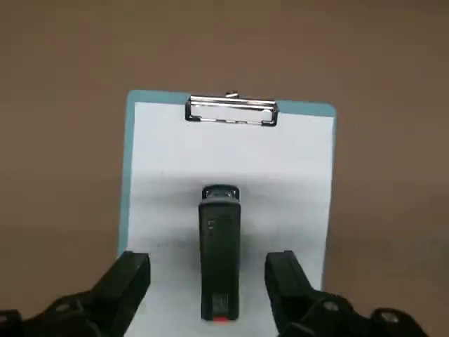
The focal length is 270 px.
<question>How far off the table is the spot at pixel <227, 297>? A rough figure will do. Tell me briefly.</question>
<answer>Its height is 0.06 metres.</answer>
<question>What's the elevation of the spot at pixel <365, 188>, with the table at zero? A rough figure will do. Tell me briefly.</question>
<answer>It's 0.00 metres up.</answer>
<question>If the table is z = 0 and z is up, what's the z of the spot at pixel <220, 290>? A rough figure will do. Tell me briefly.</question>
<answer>It's 0.07 metres up.</answer>
